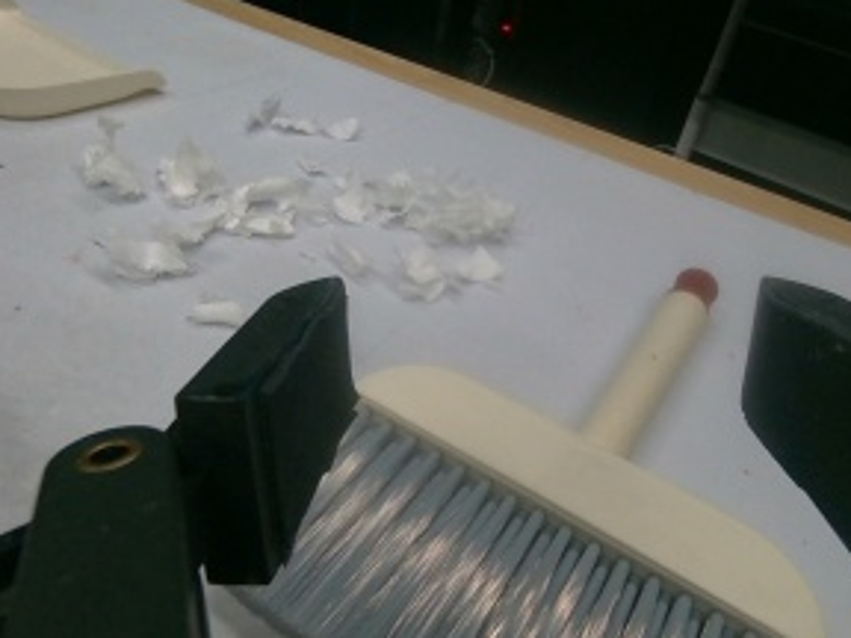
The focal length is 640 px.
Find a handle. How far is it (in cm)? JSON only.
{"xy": [645, 376], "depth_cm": 28.0}
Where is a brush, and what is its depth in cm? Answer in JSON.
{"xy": [497, 542], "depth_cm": 19.7}
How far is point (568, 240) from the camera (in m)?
0.366
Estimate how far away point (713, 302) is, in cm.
33.5
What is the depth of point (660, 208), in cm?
41.9
